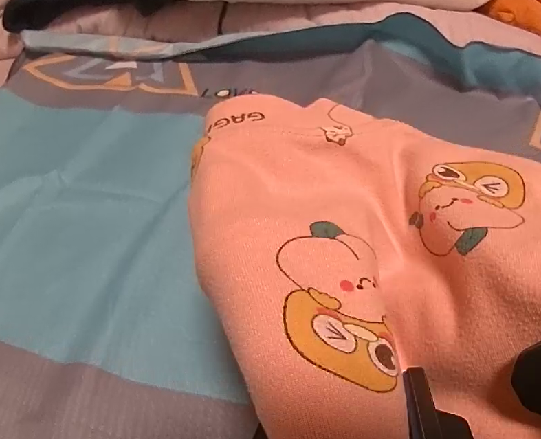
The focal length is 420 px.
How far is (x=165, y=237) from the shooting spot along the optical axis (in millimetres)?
222

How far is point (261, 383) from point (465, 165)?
0.11 metres

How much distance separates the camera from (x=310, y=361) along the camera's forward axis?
0.09 m

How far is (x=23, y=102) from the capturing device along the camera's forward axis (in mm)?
329

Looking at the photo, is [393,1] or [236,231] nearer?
[236,231]

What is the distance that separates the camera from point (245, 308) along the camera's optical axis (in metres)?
0.10

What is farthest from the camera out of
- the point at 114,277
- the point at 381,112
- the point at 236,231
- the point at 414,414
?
the point at 381,112

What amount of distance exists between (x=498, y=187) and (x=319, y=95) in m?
0.23

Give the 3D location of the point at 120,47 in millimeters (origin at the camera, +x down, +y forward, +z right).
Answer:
(-179, 397, -163)

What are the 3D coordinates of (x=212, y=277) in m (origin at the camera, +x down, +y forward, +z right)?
(0.015, 0.113, -0.016)

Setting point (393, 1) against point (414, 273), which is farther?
point (393, 1)

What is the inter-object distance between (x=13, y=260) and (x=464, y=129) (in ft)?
1.13

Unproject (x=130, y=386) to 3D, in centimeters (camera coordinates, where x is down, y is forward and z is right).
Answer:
(6.6, 16.0, -6.1)

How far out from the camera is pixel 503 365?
10.1cm

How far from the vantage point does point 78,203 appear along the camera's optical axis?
24.6 cm

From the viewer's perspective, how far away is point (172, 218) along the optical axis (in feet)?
0.76

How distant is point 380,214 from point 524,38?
1.203 ft

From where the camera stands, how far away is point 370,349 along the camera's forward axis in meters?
0.10

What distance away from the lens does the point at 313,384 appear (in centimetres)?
8.6

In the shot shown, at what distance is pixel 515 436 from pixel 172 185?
22.5 cm

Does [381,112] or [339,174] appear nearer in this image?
[339,174]

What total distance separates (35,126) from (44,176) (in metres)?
0.07

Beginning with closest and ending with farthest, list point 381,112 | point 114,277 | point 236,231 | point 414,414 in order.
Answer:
point 414,414
point 236,231
point 114,277
point 381,112
